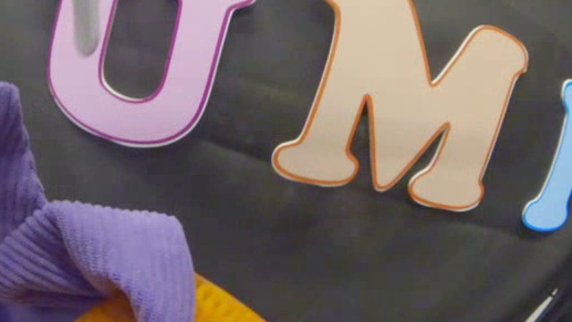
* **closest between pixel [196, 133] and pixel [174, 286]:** Pixel [174, 286]
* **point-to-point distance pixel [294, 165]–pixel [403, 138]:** 14.5 centimeters
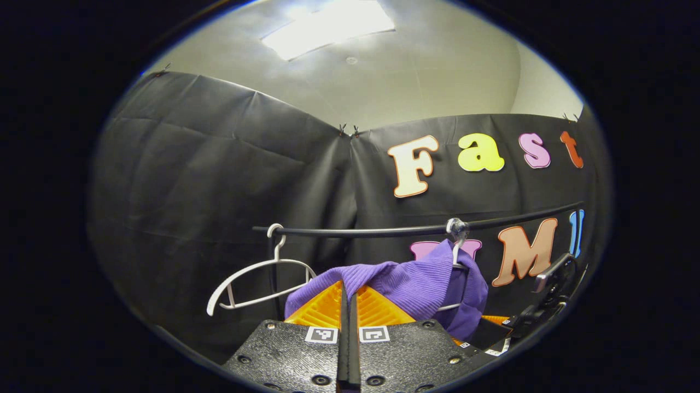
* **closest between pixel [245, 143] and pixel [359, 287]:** Pixel [359, 287]
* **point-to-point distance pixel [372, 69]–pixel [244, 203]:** 186.6 centimeters
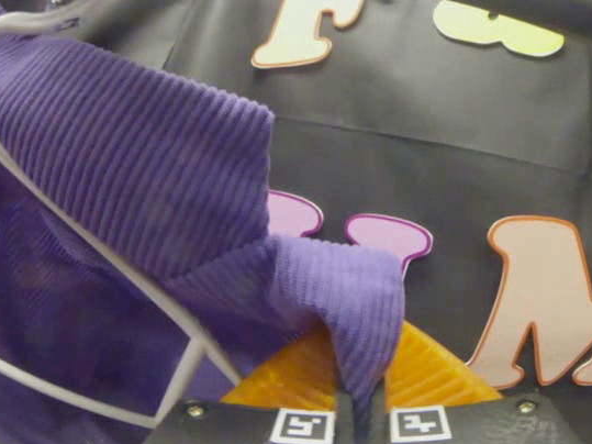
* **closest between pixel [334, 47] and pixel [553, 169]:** Pixel [553, 169]
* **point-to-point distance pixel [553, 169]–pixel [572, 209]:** 6.8 centimeters
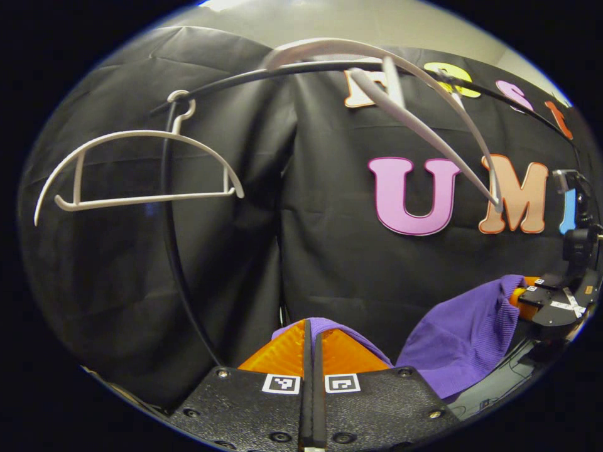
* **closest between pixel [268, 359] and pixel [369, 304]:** Pixel [268, 359]
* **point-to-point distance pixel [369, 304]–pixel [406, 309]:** 14.0 centimeters
